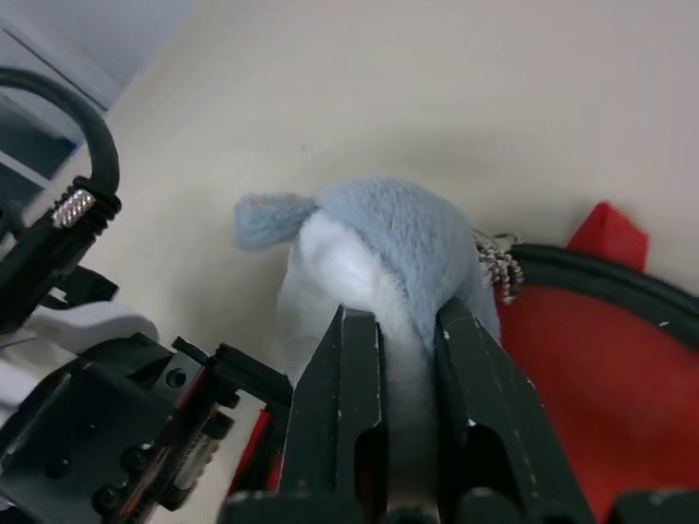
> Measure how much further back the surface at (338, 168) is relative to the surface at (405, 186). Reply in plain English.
Just about 13.8 cm.
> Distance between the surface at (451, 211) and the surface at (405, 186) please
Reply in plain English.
Straight line: 1.2 cm.
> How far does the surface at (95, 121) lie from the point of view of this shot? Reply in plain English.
Depth: 10.4 cm.
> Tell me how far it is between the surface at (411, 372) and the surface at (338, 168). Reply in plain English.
My estimate is 17.7 cm.
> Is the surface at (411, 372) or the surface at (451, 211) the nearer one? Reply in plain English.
The surface at (411, 372) is closest.
